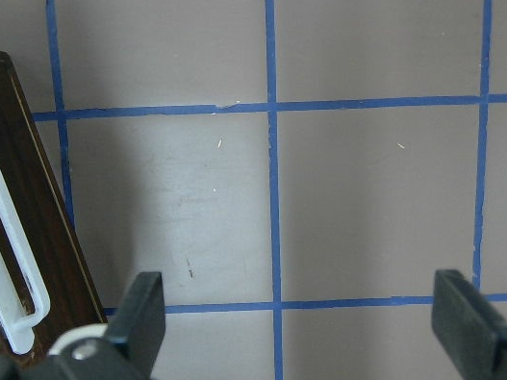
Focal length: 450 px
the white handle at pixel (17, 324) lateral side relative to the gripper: left
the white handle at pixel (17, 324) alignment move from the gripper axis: left 21.6 cm, down 12.5 cm
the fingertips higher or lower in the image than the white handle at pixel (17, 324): higher
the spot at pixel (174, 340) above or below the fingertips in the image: below
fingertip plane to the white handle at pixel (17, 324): 17.7 cm
